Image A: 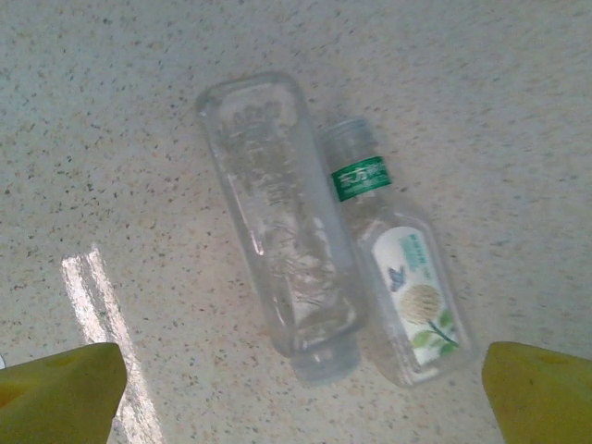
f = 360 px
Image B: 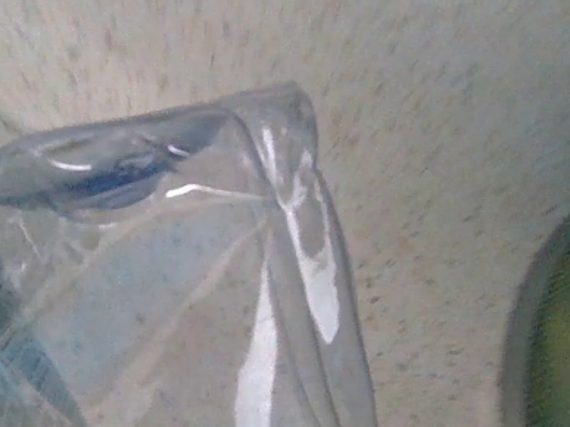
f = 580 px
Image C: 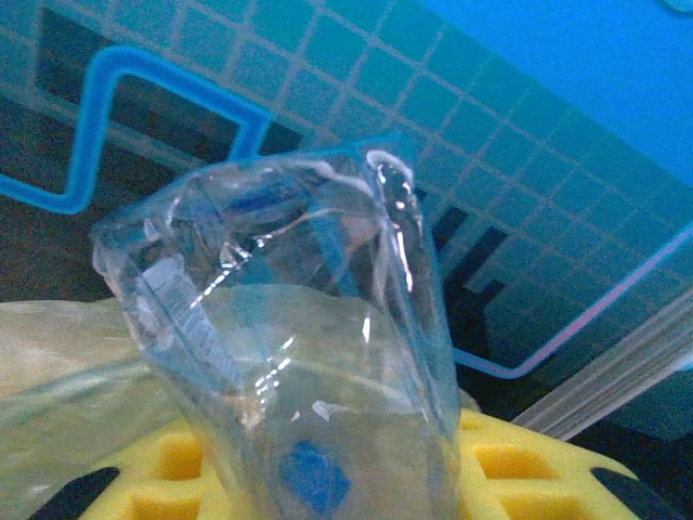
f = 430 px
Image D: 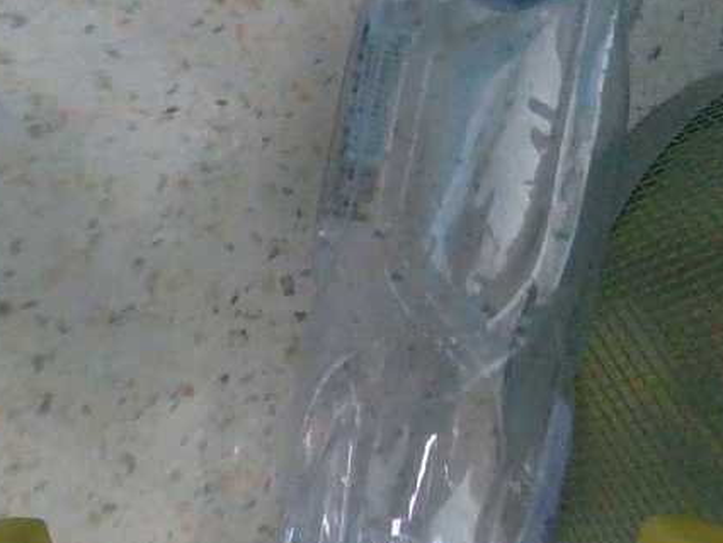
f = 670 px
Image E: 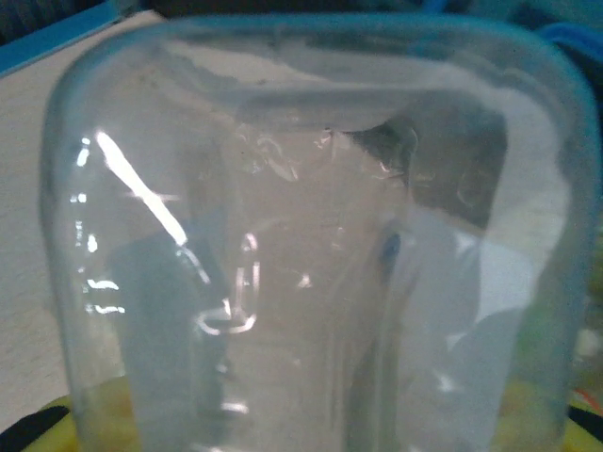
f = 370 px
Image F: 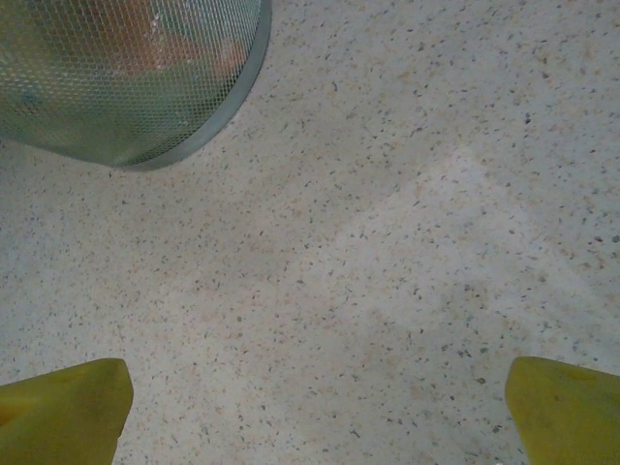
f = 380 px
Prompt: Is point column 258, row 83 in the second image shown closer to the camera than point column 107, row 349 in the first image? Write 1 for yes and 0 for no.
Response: 0

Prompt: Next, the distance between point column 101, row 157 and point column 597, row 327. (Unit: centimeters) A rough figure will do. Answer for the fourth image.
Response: approximately 12 centimetres

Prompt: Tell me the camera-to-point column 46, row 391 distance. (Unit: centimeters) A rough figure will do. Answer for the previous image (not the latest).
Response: approximately 38 centimetres

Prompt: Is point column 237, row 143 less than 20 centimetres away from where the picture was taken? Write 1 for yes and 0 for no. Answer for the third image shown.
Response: 0

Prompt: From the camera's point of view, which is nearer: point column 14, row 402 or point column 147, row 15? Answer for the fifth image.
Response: point column 14, row 402

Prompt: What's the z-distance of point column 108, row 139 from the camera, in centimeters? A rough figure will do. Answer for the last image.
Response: approximately 25 centimetres

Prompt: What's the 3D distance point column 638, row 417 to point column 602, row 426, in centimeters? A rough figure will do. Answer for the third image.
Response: approximately 4 centimetres

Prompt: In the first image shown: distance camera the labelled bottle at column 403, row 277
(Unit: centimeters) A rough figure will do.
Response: approximately 20 centimetres

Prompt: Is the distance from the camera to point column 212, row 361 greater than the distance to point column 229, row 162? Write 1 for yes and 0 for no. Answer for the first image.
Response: 1

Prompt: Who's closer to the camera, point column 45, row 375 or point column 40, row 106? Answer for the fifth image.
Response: point column 45, row 375

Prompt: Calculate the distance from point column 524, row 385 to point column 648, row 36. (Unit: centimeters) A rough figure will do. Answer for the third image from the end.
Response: approximately 12 centimetres

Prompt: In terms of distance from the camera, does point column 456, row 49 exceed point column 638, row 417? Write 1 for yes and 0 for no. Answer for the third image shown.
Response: 0

